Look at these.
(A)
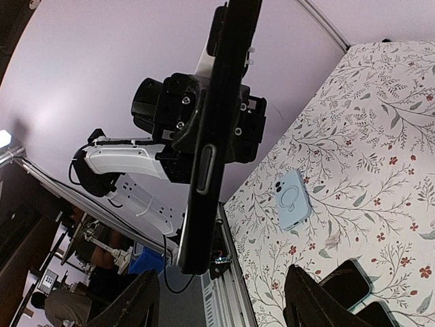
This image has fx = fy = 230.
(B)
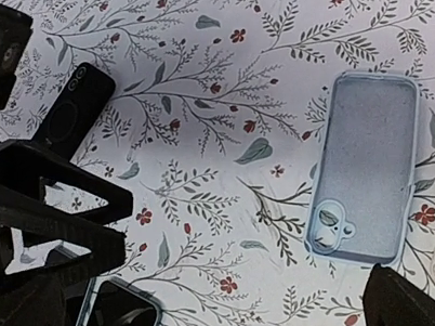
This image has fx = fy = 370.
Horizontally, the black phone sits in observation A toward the right.
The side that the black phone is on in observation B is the left.
